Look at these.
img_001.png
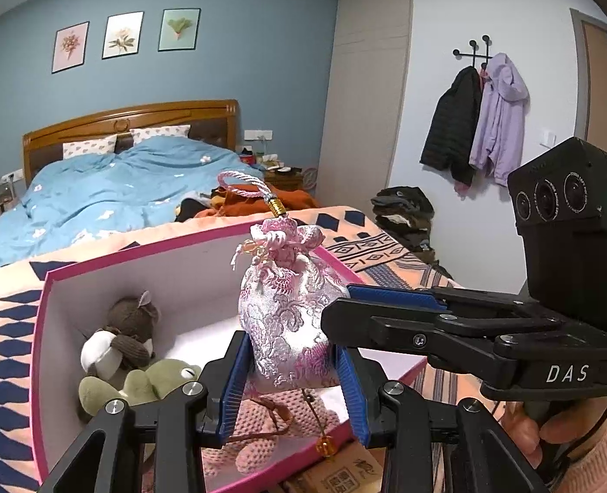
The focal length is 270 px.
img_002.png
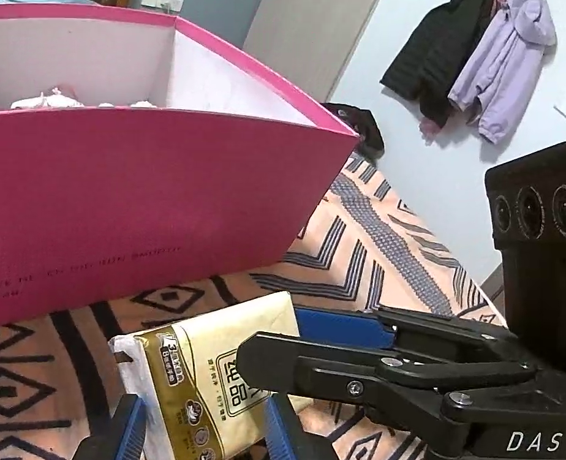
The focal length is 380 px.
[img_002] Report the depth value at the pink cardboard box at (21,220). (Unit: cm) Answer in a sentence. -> From the lens, the pink cardboard box at (21,220) is about 11 centimetres away.
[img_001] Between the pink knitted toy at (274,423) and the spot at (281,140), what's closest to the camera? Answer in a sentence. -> In the comparison between the pink knitted toy at (274,423) and the spot at (281,140), the closer to the camera is the pink knitted toy at (274,423).
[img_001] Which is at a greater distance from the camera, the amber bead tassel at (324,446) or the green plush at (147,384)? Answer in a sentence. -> Of the amber bead tassel at (324,446) and the green plush at (147,384), the one with the larger depth is the green plush.
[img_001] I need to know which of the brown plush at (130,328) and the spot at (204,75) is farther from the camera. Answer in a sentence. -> As for the brown plush at (130,328) and the spot at (204,75), the farther away is the spot at (204,75).
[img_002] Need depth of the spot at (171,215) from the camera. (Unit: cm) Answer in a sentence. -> The spot at (171,215) lies at roughly 16 centimetres from the camera.
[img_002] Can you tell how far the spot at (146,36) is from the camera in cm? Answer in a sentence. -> Seen from the camera, the spot at (146,36) lies at a depth of 31 centimetres.
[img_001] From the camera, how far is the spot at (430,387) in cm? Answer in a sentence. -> From where the picture was taken, the spot at (430,387) is about 25 centimetres away.
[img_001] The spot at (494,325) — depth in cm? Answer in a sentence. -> The z-distance from the camera to the spot at (494,325) is 7 centimetres.
